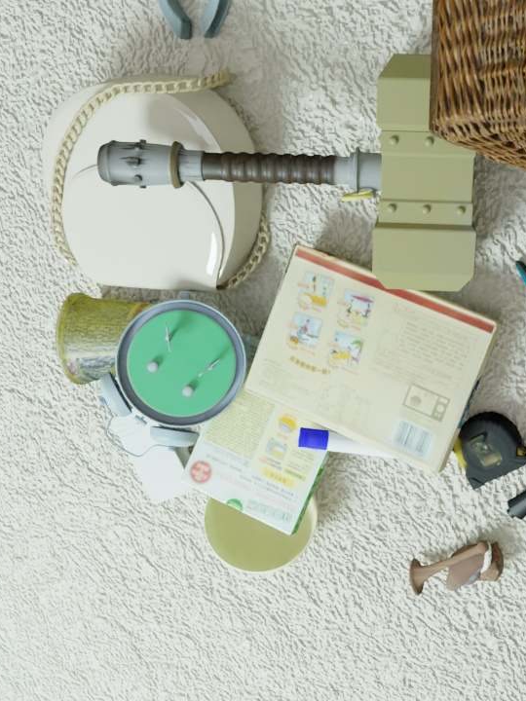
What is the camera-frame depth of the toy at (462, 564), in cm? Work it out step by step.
Opposite edges: (409, 579), (503, 557)
Real size parallel to the image plane ≈ 9.8 cm
Size in pixels = √((503 - 409)² + (579 - 557)²) = 97 px
Focal length ≈ 890 px
Distance = focal length · real size / size in pixels = 890 · 9.8 / 97 = 89.9 cm
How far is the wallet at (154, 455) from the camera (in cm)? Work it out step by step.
Opposite edges: (151, 425), (151, 502)
Real size parallel to the image plane ≈ 8.7 cm
Size in pixels = 502 - 425 = 77 px
Distance = focal length · real size / size in pixels = 890 · 8.7 / 77 = 100.6 cm
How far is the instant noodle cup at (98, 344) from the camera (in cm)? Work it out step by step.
Opposite edges: (61, 306), (150, 306)
Real size parallel to the image plane ≈ 9.4 cm
Size in pixels = 150 - 61 = 89 px
Distance = focal length · real size / size in pixels = 890 · 9.4 / 89 = 94.0 cm
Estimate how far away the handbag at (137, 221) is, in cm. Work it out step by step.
Opposite edges: (47, 185), (262, 187)
Real size parallel to the image plane ≈ 21.3 cm
Size in pixels = √((262 - 47)² + (187 - 185)²) = 215 px
Distance = focal length · real size / size in pixels = 890 · 21.3 / 215 = 88.2 cm
